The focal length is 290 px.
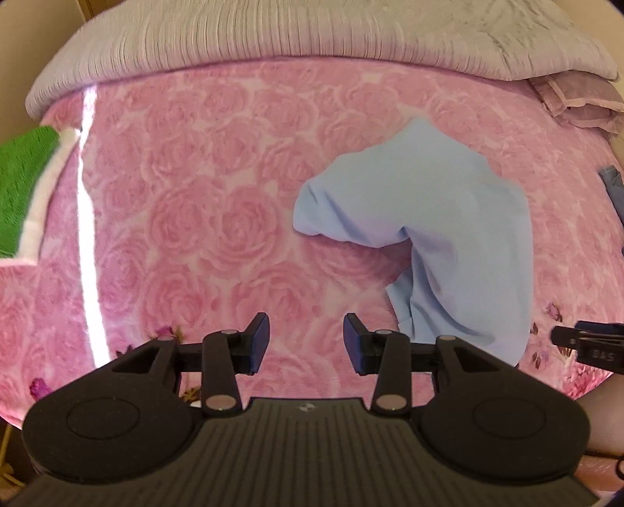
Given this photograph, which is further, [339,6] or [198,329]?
[339,6]

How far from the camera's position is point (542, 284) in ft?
1.277

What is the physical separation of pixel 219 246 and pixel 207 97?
34.0cm

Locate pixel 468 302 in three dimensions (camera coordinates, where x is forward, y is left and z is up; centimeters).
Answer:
(31.4, -19.8, -5.9)

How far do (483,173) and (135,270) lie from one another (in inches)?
24.14

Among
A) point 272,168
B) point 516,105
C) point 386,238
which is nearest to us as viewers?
point 386,238

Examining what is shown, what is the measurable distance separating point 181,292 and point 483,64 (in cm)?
85.8

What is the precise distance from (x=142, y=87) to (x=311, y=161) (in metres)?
0.462

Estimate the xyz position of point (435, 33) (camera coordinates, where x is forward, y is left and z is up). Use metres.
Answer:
(0.520, -0.320, 0.540)

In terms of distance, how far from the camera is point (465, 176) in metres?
0.461

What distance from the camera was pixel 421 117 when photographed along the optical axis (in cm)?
52.3

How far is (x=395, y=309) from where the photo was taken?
36.1 cm

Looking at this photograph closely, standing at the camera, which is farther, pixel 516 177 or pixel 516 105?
pixel 516 105

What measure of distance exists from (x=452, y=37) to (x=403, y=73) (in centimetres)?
19.4

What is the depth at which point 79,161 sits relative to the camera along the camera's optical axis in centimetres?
44.5

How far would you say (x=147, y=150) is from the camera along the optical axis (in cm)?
46.2

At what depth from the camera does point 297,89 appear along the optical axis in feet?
1.732

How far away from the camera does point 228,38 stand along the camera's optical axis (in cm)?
50.3

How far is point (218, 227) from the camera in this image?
1.341 feet

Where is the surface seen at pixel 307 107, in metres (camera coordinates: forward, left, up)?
(0.510, -0.004, 0.275)

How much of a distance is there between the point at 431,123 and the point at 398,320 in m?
0.410

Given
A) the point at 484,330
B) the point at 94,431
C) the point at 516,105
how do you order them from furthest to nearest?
1. the point at 516,105
2. the point at 484,330
3. the point at 94,431
